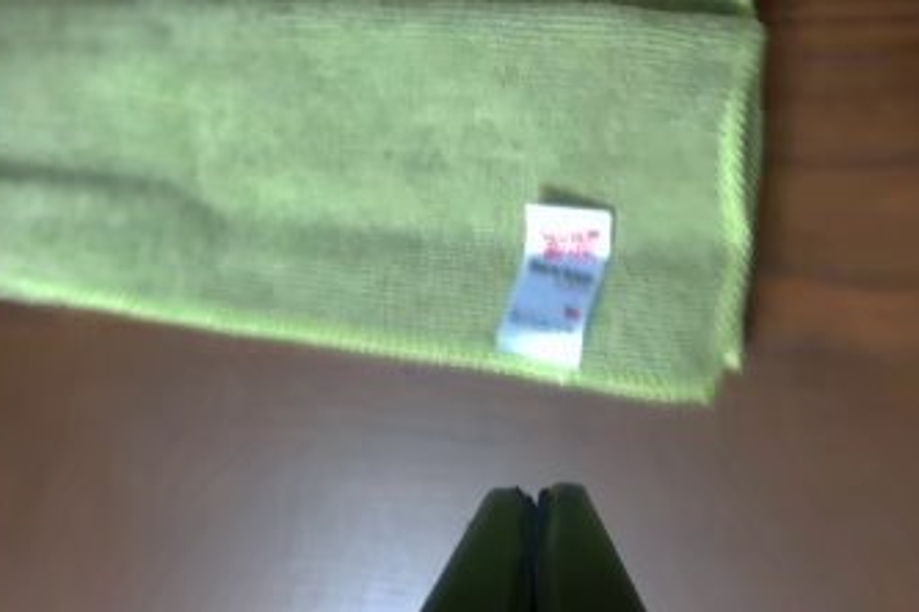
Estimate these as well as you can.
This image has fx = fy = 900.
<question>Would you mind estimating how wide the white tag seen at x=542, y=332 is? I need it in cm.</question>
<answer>2.0 centimetres</answer>
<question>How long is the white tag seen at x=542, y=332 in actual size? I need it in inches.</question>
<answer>1.5 inches</answer>
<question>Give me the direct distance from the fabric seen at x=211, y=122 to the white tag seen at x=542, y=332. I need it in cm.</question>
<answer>10.5 centimetres</answer>
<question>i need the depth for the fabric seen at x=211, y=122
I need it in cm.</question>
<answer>23.9 centimetres</answer>
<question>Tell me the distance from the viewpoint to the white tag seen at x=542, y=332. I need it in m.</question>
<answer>0.219 metres</answer>
